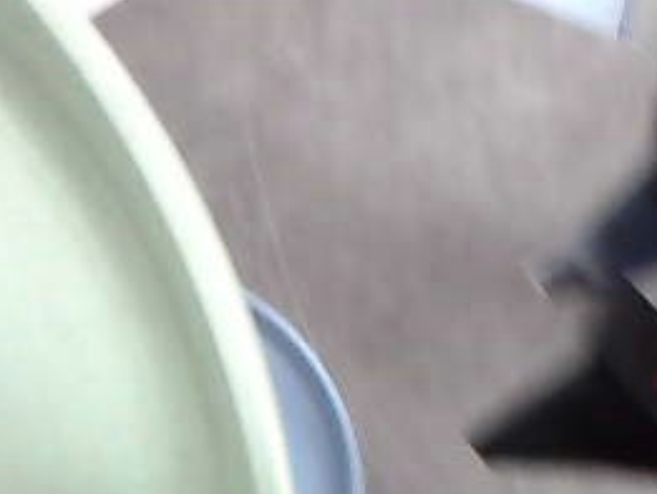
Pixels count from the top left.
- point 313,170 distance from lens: 86.5 cm
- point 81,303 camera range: 14.8 cm
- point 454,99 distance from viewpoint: 92.7 cm
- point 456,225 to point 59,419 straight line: 68.8 cm
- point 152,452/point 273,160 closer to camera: point 152,452
